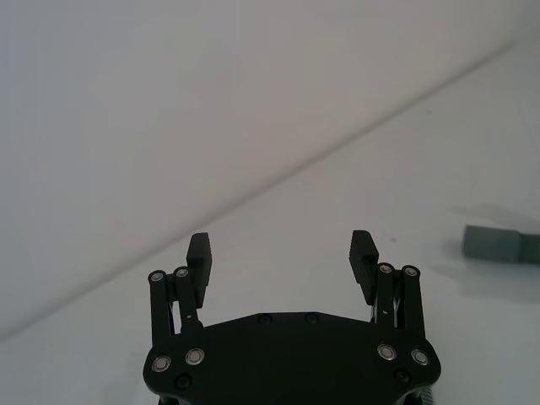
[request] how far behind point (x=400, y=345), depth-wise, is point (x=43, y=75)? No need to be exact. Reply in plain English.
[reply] It's 142 mm farther away.
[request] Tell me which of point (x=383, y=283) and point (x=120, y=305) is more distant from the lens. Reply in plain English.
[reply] Point (x=120, y=305) is farther.
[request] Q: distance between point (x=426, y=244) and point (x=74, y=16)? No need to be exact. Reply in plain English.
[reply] 344 mm or so.
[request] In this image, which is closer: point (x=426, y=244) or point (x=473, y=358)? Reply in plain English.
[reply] Point (x=473, y=358) is the nearer one.
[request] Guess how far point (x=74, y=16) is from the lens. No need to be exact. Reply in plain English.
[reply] 233 mm from the camera.
